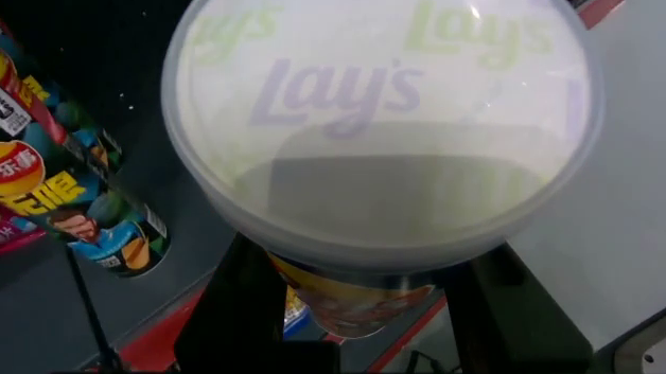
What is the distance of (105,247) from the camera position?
285 millimetres

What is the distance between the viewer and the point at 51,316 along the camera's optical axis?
32.0 cm

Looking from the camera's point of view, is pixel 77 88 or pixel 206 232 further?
pixel 77 88

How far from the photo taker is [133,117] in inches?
18.83

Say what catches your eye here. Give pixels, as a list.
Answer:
- navy chip can (384, 113)

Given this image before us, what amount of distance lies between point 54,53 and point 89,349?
0.33m

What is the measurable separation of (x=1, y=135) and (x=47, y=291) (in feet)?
0.70

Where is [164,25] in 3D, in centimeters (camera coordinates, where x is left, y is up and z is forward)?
(21.7, 20.8, 44.9)

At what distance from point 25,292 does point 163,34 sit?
0.33 m

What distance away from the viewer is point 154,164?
418 millimetres

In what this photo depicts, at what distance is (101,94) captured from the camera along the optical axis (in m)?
0.45

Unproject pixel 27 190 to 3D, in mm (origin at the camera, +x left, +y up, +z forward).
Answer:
(198, -2, 224)

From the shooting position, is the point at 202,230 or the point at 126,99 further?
the point at 126,99

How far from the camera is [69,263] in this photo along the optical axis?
351 millimetres

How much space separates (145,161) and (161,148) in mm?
24

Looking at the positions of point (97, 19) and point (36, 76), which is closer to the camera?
point (36, 76)

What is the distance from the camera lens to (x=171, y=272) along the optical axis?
327mm

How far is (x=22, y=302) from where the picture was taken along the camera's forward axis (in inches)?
13.09
